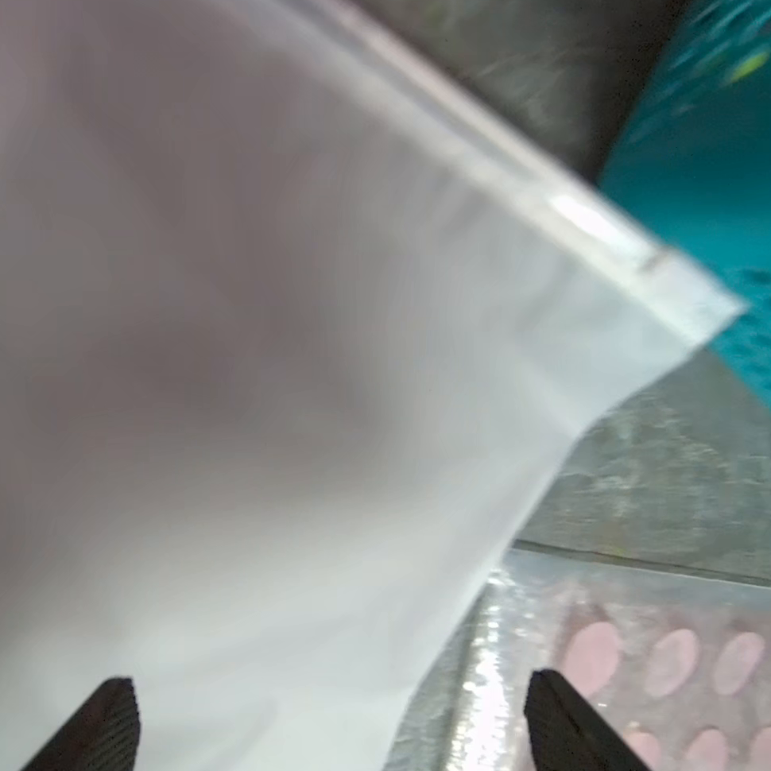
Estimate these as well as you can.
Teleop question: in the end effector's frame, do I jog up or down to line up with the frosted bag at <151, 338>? Up.
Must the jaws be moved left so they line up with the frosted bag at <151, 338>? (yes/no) Yes.
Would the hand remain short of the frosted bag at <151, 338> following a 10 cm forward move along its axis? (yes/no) No.
